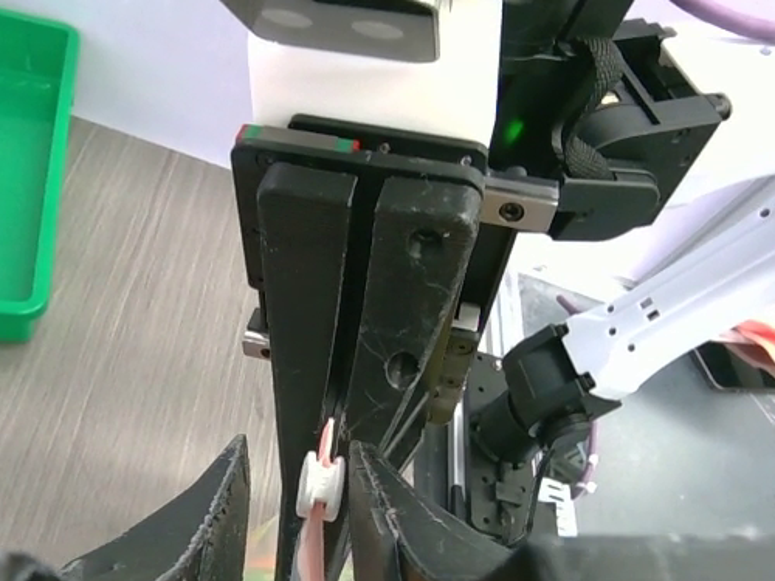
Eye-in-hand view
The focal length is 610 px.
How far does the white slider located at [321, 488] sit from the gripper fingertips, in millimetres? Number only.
13
